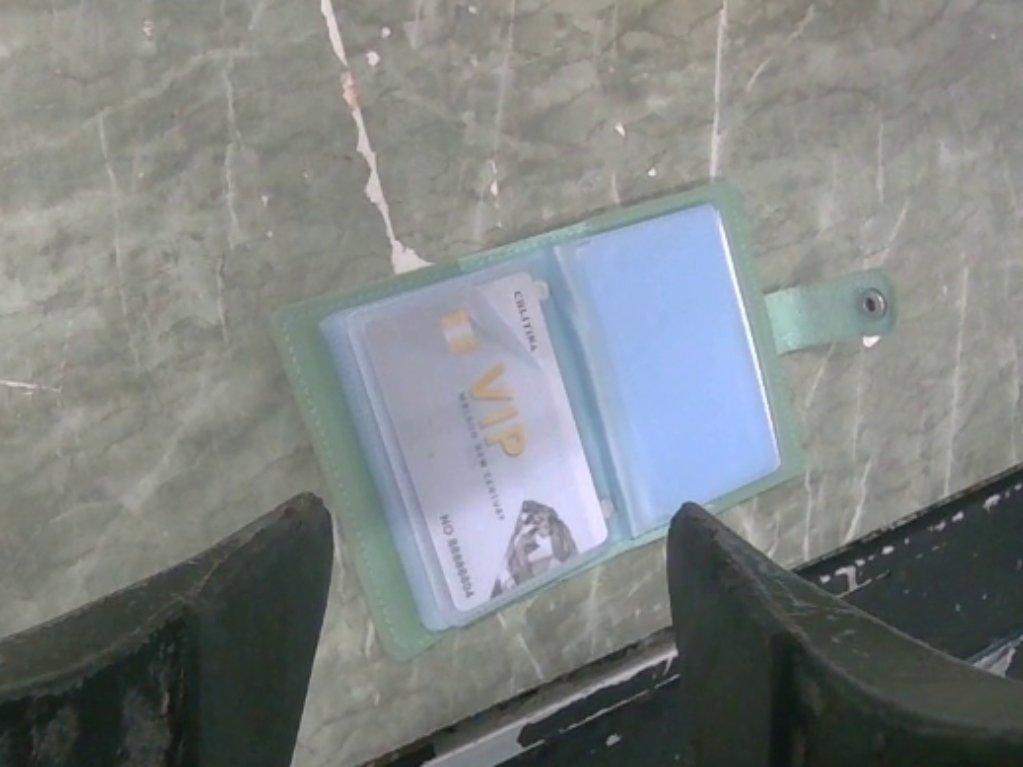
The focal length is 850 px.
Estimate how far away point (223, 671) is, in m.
0.10
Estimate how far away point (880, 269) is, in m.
0.32
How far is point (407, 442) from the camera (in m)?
0.23
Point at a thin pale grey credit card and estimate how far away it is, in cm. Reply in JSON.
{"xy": [479, 411], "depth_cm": 24.1}
